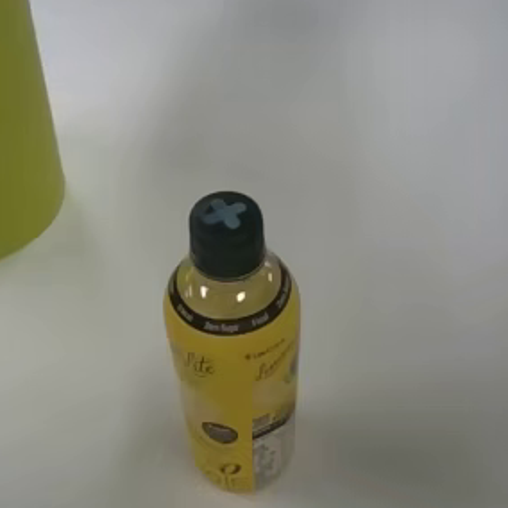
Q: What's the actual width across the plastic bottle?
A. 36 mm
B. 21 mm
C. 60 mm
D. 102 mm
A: C
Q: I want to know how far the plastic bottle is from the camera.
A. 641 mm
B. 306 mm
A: B
